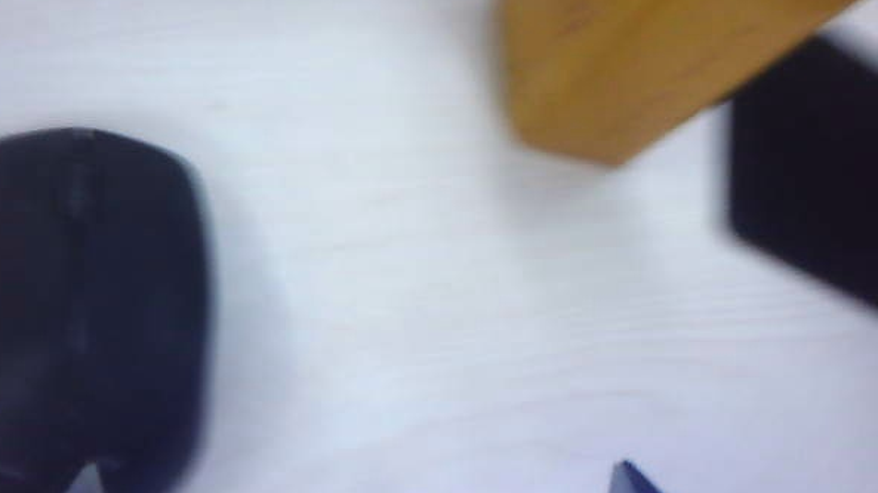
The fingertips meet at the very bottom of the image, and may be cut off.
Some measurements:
Which way is the mouse at (70,282) from the fingertips, left or right, and how far?

That's 0.067 m left.

how much further forward from fingertips to the mouse at (70,282)

About 0.055 m.

